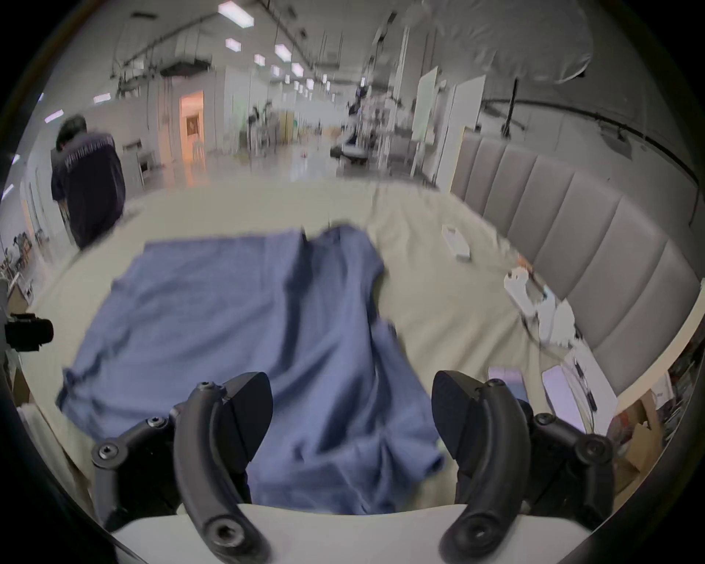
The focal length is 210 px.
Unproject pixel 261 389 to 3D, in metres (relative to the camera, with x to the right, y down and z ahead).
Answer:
(-0.047, 0.055, 0.091)

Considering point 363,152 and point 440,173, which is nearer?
point 440,173

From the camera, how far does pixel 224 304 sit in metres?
0.304

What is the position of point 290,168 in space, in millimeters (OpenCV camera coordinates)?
(-1143, -2085, 3341)

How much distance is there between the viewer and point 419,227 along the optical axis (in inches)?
23.05

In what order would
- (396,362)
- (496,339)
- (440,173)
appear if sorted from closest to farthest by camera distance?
(396,362) < (496,339) < (440,173)

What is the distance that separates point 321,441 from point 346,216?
0.549 meters

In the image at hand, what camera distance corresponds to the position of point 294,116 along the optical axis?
4834 mm

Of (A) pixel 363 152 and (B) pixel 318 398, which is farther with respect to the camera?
(A) pixel 363 152

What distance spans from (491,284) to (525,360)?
7.90 inches

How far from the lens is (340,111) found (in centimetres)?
491.0

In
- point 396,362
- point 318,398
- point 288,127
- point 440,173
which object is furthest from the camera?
point 288,127

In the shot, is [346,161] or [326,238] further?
[346,161]

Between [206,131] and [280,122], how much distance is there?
8.089ft

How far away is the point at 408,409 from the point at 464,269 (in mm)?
356

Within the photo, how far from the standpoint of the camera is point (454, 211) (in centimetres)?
74.8

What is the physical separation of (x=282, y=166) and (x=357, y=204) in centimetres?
366.2

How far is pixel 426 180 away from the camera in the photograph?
11.120 feet

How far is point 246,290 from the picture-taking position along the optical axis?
335 millimetres

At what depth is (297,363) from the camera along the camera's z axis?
0.252 meters

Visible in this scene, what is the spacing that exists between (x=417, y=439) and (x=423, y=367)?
10.2cm

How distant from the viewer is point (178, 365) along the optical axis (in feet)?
0.688

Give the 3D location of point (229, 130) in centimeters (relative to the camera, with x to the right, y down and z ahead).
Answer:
(-380.4, -466.8, 455.1)
